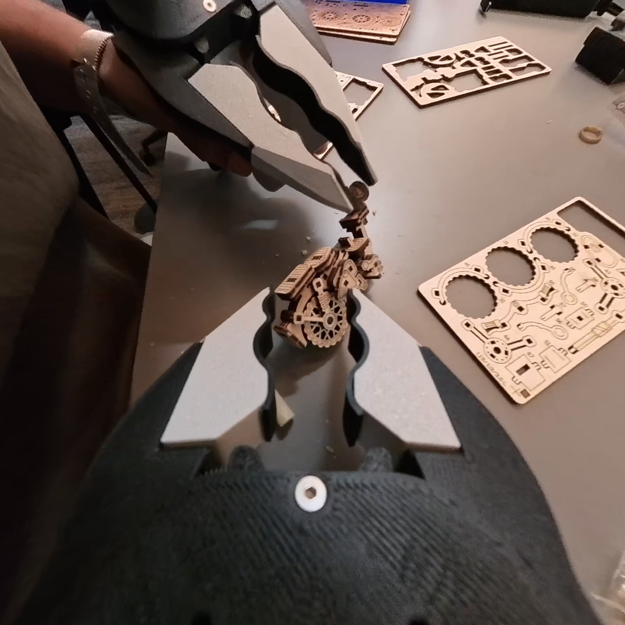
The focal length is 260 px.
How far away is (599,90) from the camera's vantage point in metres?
0.28

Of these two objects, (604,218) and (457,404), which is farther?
(604,218)

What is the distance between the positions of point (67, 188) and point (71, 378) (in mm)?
106

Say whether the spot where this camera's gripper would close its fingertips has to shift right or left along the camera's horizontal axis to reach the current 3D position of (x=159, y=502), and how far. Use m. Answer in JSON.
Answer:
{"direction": "left", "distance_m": 0.028}

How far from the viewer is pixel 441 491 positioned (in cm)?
5.0

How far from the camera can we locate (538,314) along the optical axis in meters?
0.17

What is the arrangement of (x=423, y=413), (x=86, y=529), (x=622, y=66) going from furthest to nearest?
(x=622, y=66)
(x=423, y=413)
(x=86, y=529)

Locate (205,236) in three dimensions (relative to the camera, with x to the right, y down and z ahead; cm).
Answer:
(-8.6, -6.1, 21.1)

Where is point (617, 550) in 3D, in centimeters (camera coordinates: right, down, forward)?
(14.2, 11.1, 12.2)

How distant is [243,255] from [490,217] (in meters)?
0.20

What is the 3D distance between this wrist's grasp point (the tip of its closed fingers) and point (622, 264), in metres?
0.22

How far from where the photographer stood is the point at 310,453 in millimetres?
144

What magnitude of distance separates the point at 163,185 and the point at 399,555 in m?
0.29

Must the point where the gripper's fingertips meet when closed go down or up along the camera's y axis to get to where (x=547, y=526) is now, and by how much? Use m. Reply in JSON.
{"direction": "down", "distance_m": 0.055}

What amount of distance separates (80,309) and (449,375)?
0.677 feet

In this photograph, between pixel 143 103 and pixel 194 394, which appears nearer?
pixel 194 394

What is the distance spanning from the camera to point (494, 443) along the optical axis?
0.205 feet

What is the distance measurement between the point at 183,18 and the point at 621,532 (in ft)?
1.05

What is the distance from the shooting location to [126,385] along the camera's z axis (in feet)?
0.54

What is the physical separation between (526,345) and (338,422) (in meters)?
0.13

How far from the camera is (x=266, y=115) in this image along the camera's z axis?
135 mm

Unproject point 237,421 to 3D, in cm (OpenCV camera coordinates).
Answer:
(-1.9, 2.8, 6.7)

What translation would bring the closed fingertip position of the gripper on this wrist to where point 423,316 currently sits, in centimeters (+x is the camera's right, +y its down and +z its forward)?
(7.5, 1.7, 2.4)

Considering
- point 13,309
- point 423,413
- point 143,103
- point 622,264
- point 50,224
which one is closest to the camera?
point 423,413

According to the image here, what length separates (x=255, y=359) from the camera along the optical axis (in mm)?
86

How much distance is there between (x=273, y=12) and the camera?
137 millimetres

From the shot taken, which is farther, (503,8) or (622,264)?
(503,8)
